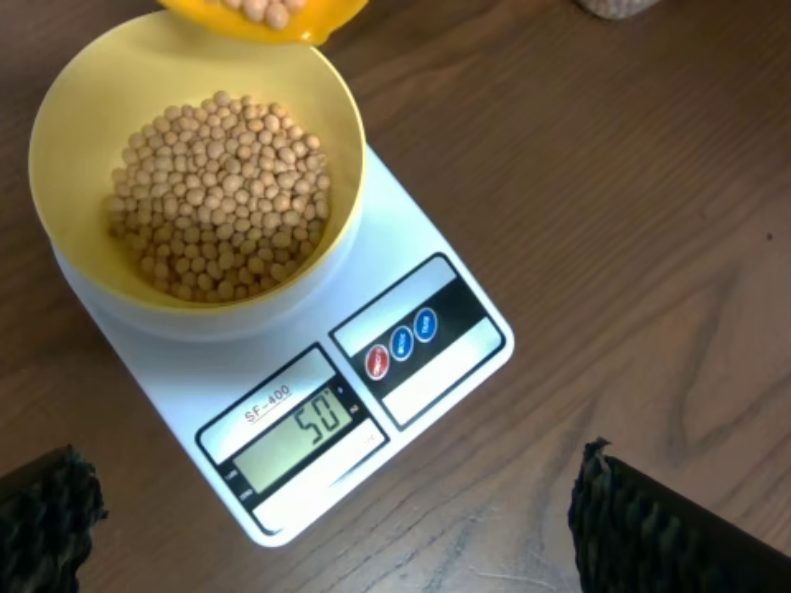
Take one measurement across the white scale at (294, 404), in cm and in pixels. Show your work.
Physical size ≈ 15.1 cm
Opposite edges: (158, 409), (424, 214)
Apparent size = sqrt((424 - 158)^2 + (409 - 214)^2) = 330 px
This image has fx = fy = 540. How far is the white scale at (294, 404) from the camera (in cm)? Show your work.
Depth = focal length * physical size / apparent size = 540 * 15.1 / 330 = 24.7 cm
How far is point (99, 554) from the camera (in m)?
0.234
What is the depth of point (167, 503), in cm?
24.1
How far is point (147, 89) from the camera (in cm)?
22.1
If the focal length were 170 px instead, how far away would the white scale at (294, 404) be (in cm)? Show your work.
Depth = focal length * physical size / apparent size = 170 * 15.1 / 330 = 7.8 cm
